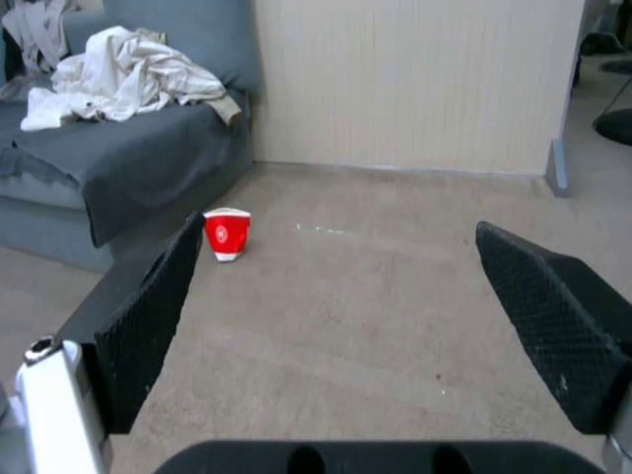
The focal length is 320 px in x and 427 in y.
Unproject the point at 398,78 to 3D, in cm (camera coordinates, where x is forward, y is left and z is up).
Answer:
(118.1, -30.2, 44.6)

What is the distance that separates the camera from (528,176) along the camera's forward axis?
1.15 m

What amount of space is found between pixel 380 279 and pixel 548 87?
0.79 meters

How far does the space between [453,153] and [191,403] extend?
1.08 metres

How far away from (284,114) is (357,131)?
325mm

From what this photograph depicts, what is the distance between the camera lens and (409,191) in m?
1.16

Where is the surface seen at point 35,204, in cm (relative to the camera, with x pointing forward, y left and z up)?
(92.6, 81.7, 7.6)

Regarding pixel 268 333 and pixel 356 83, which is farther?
pixel 356 83

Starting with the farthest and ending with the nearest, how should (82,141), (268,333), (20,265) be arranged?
(20,265) → (82,141) → (268,333)

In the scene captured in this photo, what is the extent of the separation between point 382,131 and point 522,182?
51.6 cm

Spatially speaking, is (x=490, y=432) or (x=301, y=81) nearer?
(x=490, y=432)

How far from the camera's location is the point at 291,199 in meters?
1.20

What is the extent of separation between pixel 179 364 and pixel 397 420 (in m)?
0.45

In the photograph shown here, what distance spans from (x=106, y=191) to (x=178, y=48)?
2.008ft

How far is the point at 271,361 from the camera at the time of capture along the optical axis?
25.94 inches

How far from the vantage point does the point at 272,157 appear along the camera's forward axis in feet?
4.84

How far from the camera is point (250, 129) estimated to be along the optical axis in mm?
1451

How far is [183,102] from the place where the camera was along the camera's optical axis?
1.12m

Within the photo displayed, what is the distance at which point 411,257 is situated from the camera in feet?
2.84

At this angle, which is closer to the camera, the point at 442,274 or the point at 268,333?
the point at 268,333

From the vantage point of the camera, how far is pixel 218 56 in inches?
47.85

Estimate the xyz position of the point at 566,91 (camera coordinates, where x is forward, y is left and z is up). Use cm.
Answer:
(103.7, -81.6, 36.1)

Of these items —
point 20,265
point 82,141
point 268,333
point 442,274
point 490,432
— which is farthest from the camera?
point 20,265
